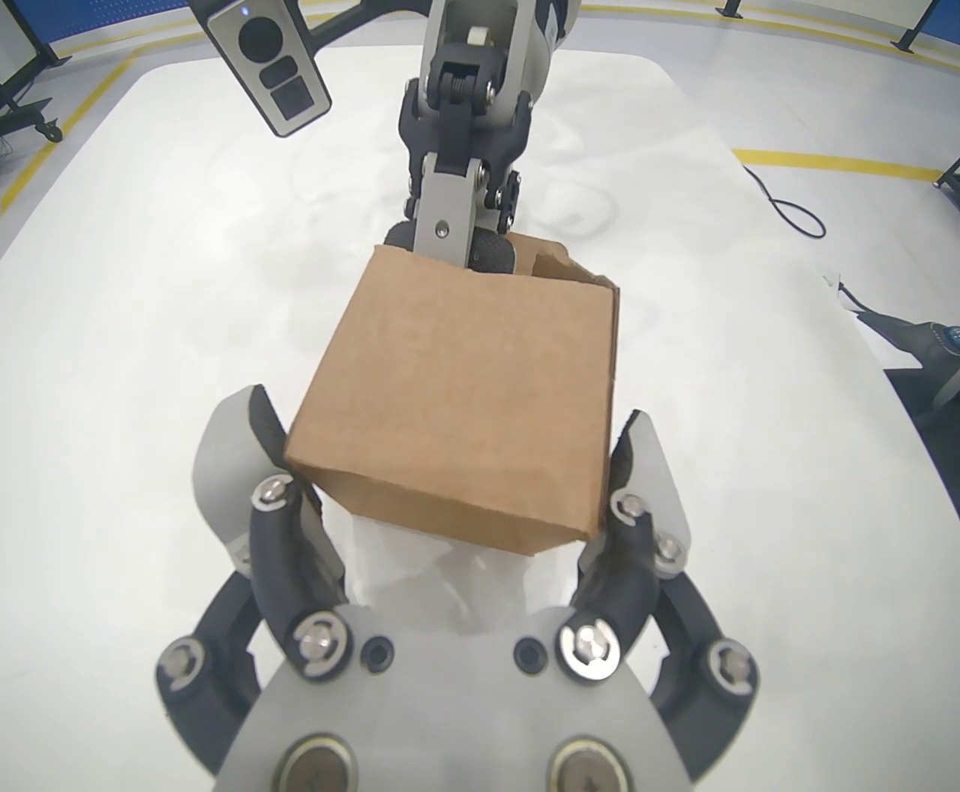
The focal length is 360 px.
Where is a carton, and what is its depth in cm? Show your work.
Pixel: (466, 390)
Opposite edges: (320, 363), (610, 430)
Span in the image = √((610 - 320)² + (430 - 363)²) = 298 px
True span ≈ 7.9 cm
Distance = focal length × true span / span in the image = 360 × 7.9 / 298 = 9.5 cm
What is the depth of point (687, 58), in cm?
164.3
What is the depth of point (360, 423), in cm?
8.9
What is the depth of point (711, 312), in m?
0.215
